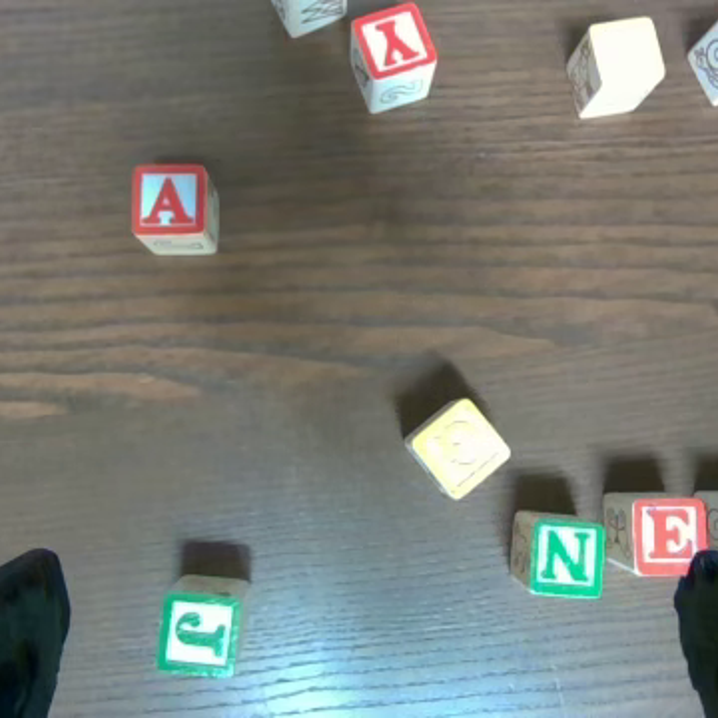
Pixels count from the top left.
Prompt: For 'the gripper does not have the green-lettered cube at 200,633 on its ___ side' to be inaccurate in the camera view, which word goes in the blank, right or left? Return JSON.
Response: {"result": "left"}

Prompt: Looking from the bottom of the picture upward, is the yellow cube at 457,447 seen later than the green-lettered cube at 200,633? Return JSON.
Response: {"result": "yes"}

Prompt: A curtain drawn across the picture starting from the right side would cover which first, the green-lettered cube at 200,633 or the yellow cube at 457,447? Return JSON.
Response: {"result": "the yellow cube"}

